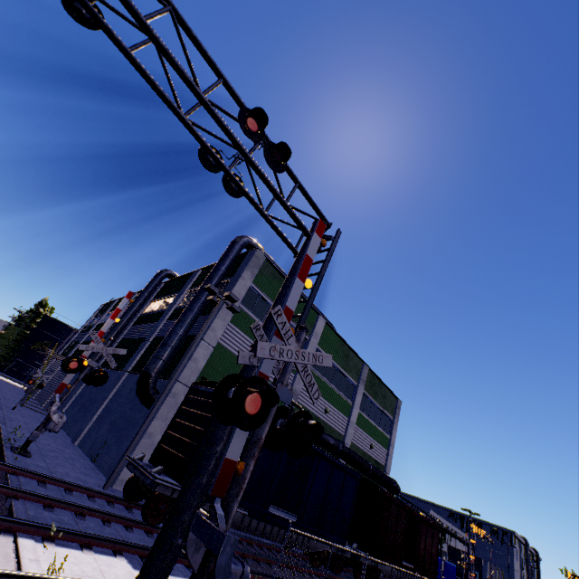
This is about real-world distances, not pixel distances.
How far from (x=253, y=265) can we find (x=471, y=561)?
53055 millimetres

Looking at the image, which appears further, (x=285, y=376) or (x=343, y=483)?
(x=343, y=483)

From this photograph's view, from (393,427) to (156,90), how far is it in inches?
1335

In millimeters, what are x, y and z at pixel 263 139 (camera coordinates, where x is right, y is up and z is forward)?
(-609, 3535, 6836)

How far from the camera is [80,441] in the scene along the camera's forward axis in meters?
18.0

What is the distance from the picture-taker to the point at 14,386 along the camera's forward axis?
1459 inches

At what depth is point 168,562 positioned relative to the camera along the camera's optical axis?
4.34 meters

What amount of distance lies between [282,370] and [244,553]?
1129 centimetres

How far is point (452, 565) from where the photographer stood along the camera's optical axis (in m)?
36.2

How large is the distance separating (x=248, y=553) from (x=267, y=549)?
13.2 ft

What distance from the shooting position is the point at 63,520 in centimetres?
743

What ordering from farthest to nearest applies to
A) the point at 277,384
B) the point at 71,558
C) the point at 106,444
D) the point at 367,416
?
the point at 367,416
the point at 106,444
the point at 71,558
the point at 277,384

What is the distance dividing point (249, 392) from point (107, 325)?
41.9ft

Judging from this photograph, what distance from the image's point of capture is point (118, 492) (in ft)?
40.1

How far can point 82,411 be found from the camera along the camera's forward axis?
21.4 m

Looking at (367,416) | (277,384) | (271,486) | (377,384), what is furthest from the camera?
(377,384)

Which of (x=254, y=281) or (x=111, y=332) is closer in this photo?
(x=254, y=281)

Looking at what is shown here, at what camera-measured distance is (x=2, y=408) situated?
60.2 ft

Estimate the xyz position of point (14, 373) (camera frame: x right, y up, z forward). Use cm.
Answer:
(-5073, -1541, 5331)

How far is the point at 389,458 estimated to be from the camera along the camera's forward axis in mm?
29234

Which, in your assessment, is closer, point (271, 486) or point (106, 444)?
point (271, 486)

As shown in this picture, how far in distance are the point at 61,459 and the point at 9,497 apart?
287 inches

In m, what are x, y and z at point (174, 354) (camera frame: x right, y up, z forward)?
(-6.47, -3.63, 16.23)
